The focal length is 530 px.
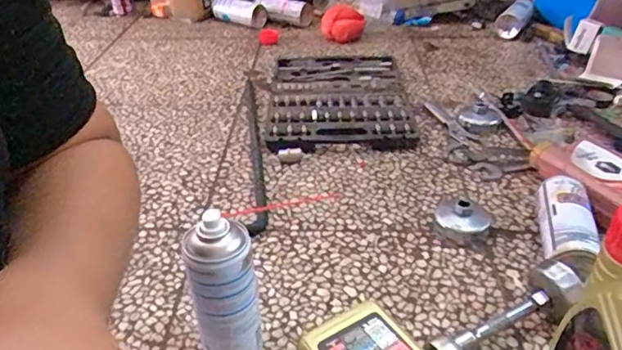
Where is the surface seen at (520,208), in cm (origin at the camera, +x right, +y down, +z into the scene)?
(30.5, 5.0, 77.4)

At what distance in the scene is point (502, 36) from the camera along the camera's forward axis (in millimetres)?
1248

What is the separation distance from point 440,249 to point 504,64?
59.8 centimetres

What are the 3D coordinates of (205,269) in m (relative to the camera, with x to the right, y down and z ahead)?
(-0.094, 0.085, 0.476)

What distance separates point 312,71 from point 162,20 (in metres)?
0.57

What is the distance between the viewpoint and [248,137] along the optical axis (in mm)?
939

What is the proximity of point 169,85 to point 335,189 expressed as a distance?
50.6cm

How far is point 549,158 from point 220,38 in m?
0.85

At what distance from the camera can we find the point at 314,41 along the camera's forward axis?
128.2cm

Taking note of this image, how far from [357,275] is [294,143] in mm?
300

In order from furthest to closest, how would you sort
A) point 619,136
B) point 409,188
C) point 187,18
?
point 187,18 > point 619,136 > point 409,188

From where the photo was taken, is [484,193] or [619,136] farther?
[619,136]

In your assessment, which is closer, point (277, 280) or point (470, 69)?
point (277, 280)

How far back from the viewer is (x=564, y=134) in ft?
3.01

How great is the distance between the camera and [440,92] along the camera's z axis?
106.5 centimetres

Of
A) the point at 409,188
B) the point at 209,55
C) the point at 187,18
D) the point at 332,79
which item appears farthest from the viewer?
the point at 187,18

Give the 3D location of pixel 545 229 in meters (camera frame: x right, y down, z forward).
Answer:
(0.307, 0.071, 0.695)

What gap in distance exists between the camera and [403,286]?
0.65 meters

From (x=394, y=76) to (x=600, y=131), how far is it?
1.277 feet

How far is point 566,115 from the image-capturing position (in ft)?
3.15

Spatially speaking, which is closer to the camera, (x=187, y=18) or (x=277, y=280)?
(x=277, y=280)

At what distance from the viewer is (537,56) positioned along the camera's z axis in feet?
4.04

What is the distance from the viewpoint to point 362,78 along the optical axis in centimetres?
108.9
